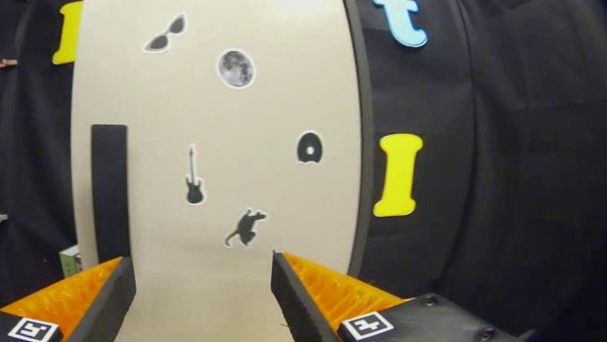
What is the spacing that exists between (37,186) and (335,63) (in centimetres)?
97.5

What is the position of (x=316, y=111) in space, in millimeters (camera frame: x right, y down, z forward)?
(17, -77, 334)

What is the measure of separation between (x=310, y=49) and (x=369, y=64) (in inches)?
23.14

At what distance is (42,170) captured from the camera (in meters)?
0.65

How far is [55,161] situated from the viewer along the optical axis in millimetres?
657

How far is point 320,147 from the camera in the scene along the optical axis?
1.122ft

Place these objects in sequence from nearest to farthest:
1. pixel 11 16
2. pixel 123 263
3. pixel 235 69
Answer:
1. pixel 123 263
2. pixel 235 69
3. pixel 11 16

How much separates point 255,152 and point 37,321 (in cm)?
26.0

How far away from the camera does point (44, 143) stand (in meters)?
0.64

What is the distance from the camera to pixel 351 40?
1.187 feet

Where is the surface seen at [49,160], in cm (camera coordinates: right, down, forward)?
(-78.0, -0.8, 65.1)

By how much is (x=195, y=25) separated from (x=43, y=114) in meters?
0.81

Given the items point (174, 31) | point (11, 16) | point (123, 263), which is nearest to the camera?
point (123, 263)

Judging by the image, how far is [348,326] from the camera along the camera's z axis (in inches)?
3.43

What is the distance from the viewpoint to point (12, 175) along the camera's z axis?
623 mm

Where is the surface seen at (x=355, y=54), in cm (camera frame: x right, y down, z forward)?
(8.1, -16.9, 36.2)

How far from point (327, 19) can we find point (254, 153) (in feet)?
0.73

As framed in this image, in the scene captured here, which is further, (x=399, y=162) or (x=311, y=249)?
(x=399, y=162)

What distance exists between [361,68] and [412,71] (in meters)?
0.61

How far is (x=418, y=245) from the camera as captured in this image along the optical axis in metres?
0.98

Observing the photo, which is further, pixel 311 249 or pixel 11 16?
pixel 11 16

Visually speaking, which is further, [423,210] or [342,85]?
[423,210]

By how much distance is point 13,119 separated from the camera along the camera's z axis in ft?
1.98
